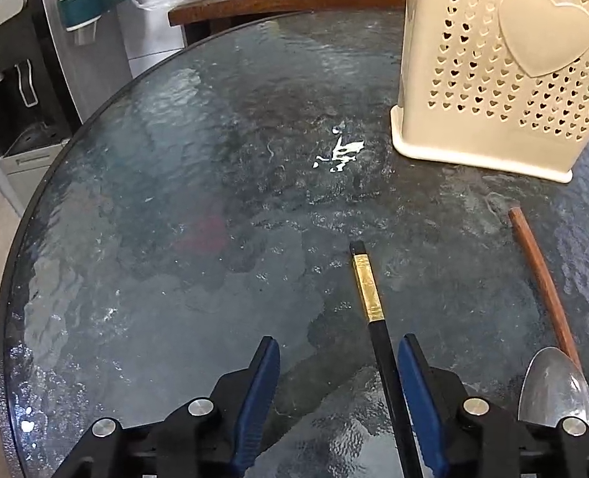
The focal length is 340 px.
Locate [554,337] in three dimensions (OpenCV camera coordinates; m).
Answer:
(0.120, 0.046, 0.120)

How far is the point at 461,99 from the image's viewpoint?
160 mm

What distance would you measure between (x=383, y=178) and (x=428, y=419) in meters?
0.145

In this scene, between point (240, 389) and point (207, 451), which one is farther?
point (240, 389)

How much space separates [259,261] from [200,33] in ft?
2.419

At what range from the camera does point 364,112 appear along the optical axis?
237mm

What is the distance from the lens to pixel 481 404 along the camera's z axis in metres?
0.067

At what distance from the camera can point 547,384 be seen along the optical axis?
0.089 m

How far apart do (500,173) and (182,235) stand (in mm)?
196

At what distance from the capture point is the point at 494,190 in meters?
0.179

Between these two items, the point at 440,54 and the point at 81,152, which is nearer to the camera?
the point at 440,54

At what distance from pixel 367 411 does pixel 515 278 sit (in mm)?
98

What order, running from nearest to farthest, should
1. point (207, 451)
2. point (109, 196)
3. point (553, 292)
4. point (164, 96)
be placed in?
point (207, 451), point (553, 292), point (109, 196), point (164, 96)

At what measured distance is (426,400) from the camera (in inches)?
2.97

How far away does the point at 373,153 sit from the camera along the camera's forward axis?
0.206 meters

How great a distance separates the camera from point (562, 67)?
0.400ft

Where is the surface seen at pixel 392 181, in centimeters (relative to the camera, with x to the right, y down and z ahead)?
(5.6, -3.4, 18.9)

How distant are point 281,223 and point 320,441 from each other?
0.348 ft

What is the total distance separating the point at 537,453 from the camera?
0.052m

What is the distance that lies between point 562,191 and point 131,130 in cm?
33.1

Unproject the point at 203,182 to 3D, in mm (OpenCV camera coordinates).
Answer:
(-56, -34, 200)

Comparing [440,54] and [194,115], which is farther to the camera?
[194,115]

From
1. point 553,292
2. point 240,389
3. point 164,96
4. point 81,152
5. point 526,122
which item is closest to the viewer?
point 240,389
